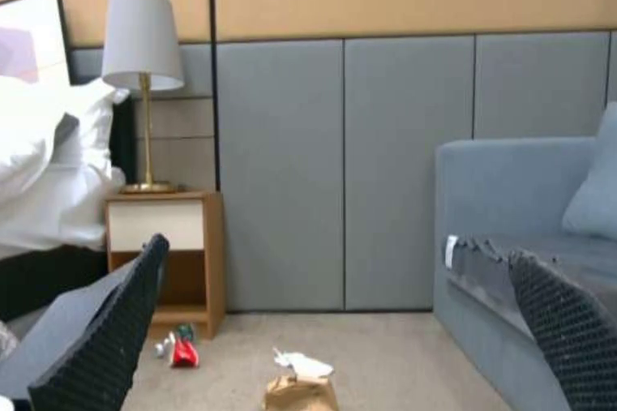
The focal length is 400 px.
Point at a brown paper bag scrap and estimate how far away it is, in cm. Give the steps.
Pixel: (290, 396)
Endpoints: (265, 394), (335, 397)
Span in the image = √((335 - 265)² + (397 - 394)²) = 70 px
Real span ≈ 18.2 cm
Depth = focal length · real span / span in the image = 400 · 18.2 / 70 = 104.0 cm
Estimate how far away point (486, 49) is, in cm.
165.3
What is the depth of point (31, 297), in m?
1.164
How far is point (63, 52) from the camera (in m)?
1.626
